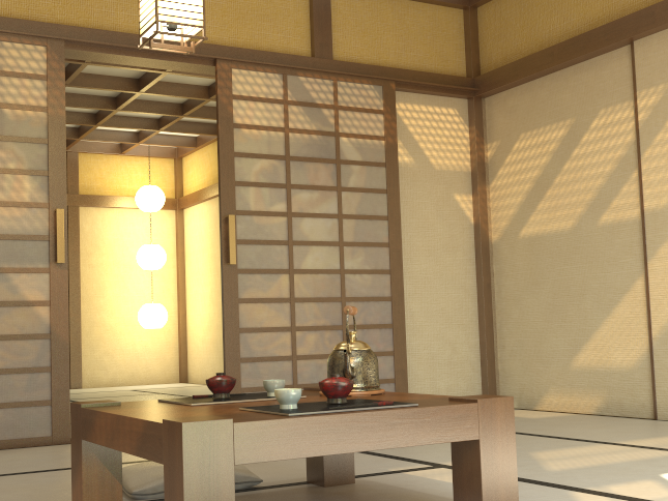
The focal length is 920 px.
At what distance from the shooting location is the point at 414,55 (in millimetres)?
6555

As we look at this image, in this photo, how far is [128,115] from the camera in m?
10.1

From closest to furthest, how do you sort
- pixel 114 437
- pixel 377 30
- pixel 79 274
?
1. pixel 114 437
2. pixel 377 30
3. pixel 79 274

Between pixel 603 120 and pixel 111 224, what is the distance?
281 inches

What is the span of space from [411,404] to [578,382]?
371 cm

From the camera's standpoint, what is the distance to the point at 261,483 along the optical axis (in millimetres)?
3375

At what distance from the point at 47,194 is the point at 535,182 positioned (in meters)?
3.21

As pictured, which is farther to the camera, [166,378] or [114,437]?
[166,378]

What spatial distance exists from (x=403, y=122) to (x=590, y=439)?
9.17 ft

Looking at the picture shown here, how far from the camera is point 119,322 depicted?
1129 centimetres

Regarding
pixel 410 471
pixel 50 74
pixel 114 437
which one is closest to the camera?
pixel 114 437

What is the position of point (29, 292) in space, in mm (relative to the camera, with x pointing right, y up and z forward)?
(-1657, -228, 4927)

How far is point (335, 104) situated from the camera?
19.8 ft

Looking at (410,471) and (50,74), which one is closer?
(410,471)

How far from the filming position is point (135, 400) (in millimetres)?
8439

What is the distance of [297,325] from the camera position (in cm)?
575

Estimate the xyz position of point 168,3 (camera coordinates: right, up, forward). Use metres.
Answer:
(-0.69, 1.03, 3.82)

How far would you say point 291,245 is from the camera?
5.77 metres

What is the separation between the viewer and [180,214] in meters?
11.8

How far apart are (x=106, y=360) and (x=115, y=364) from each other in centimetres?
13

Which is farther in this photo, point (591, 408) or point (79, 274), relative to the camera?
point (79, 274)

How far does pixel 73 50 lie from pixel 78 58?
0.16 m

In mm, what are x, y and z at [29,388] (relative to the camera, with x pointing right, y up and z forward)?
(-1642, -746, 4876)
